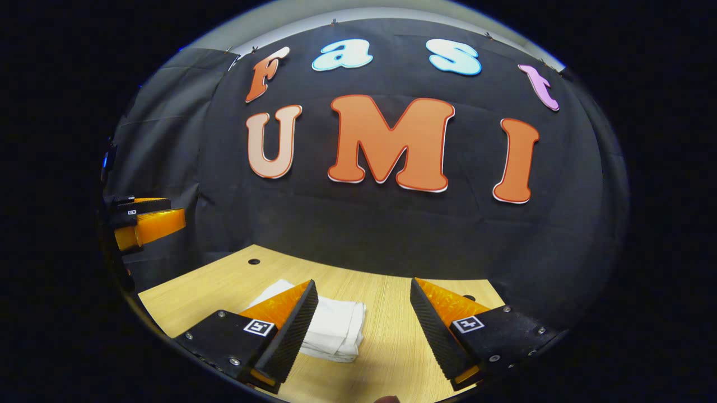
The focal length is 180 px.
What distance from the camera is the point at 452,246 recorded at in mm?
528

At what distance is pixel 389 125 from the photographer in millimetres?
466

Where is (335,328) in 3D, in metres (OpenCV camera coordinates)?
(-0.051, 0.297, 0.297)

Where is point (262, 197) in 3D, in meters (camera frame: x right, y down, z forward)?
(-0.418, -0.044, 0.697)

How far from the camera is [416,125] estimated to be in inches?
17.46

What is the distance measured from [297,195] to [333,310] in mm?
460

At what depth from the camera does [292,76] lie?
490mm

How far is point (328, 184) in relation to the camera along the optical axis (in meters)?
0.581

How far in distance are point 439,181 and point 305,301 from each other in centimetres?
48.2

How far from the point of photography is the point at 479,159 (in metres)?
0.422

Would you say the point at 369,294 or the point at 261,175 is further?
the point at 261,175

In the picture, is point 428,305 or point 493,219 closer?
point 428,305

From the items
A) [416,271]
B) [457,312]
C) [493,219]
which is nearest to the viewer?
[457,312]

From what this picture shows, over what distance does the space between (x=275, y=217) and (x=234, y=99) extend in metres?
0.740

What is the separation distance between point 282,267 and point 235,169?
22.45 inches

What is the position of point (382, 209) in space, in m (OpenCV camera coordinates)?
(0.071, 0.012, 0.558)

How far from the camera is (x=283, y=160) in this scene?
60.3 cm

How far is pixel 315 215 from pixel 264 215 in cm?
28.0

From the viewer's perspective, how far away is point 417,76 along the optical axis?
394 mm

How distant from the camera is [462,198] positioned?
0.472m

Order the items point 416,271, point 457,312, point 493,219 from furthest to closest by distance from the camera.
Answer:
point 416,271 > point 493,219 > point 457,312

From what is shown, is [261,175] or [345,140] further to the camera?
[261,175]

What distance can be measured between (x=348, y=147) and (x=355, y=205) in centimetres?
21.0
